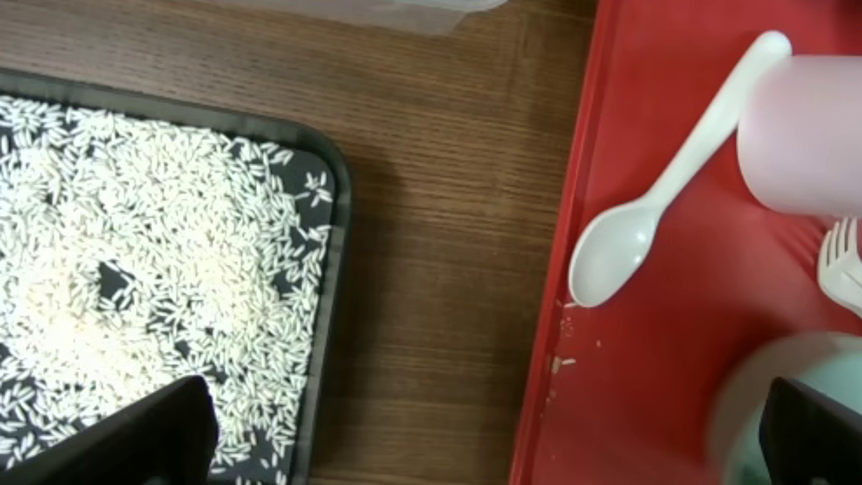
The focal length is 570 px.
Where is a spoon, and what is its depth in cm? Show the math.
Pixel: (615, 241)
Edges: (572, 297), (783, 34)
Span in pixels = sqrt((783 - 572)^2 + (297 - 34)^2) = 337 px
True span ≈ 15.9 cm
Distance = focal length * true span / span in pixels = 570 * 15.9 / 337 = 26.9 cm
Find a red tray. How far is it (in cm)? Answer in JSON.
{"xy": [723, 293], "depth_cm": 28.3}
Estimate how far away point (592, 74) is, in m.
0.259
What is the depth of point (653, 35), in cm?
26.4
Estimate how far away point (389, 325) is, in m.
0.257
